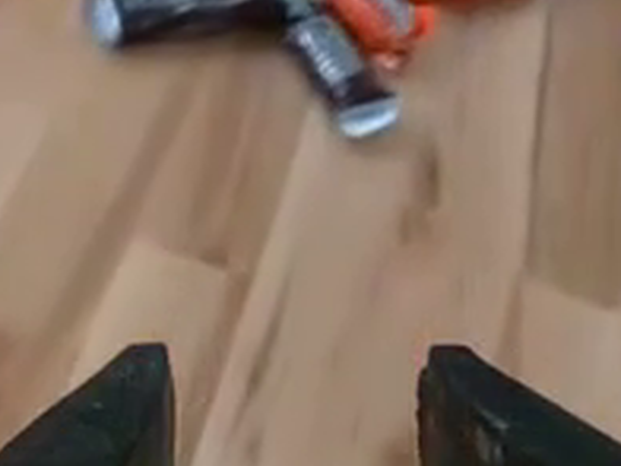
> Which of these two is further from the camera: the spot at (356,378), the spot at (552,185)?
the spot at (552,185)
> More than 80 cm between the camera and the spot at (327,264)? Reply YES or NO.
NO
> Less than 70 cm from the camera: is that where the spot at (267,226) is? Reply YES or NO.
YES
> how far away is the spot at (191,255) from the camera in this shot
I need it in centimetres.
35.1 cm
